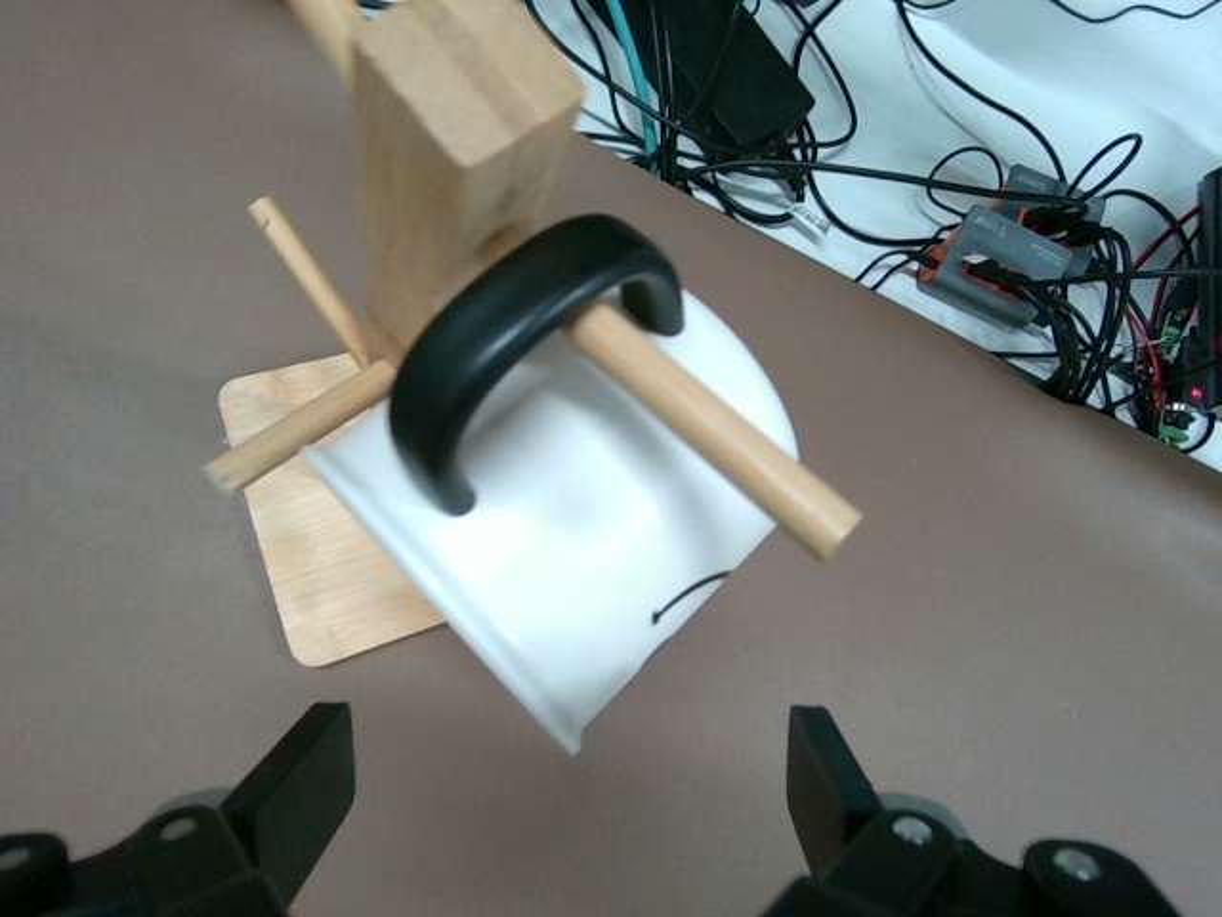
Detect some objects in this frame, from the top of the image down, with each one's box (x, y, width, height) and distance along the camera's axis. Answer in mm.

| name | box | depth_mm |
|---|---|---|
| black power adapter | [621, 0, 194, 160] | 519 |
| wooden mug rack | [206, 0, 655, 667] | 104 |

